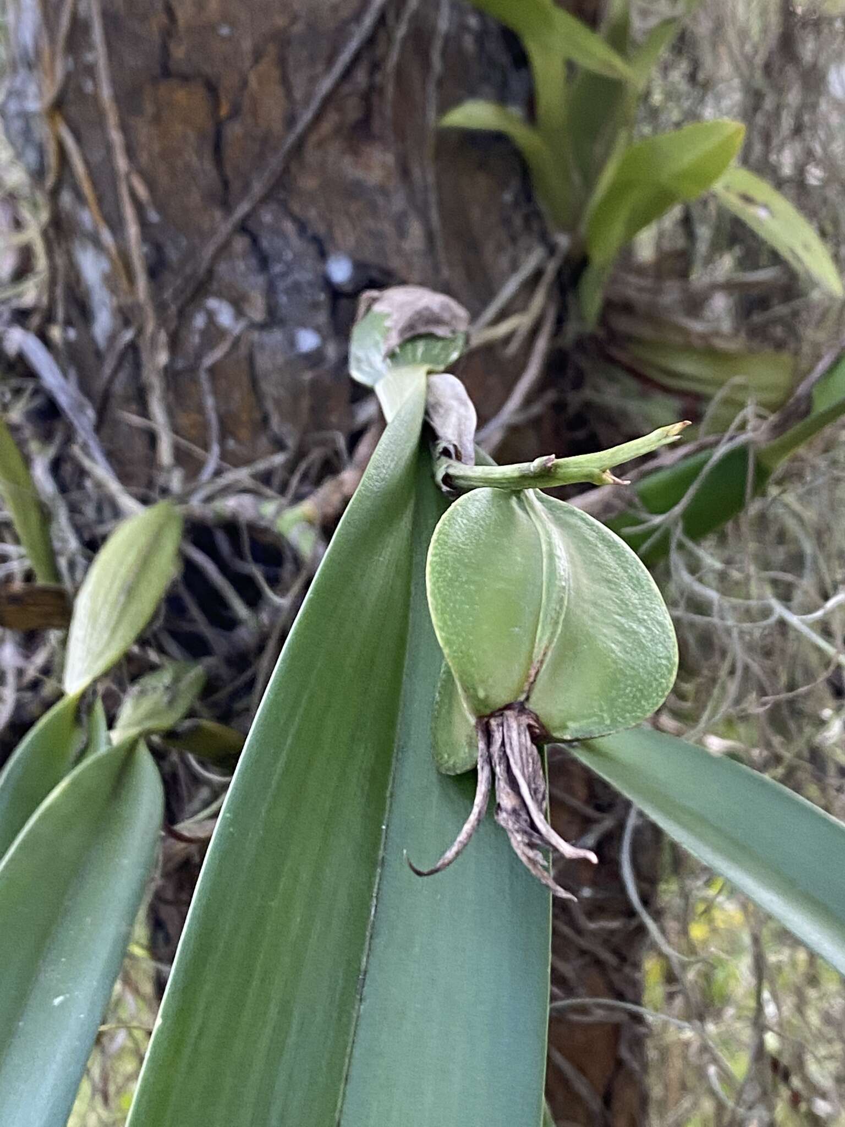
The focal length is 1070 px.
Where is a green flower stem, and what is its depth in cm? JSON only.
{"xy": [554, 466], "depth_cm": 15.9}
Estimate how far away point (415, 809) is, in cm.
18.3
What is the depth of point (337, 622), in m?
0.181
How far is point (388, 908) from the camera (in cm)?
17.6
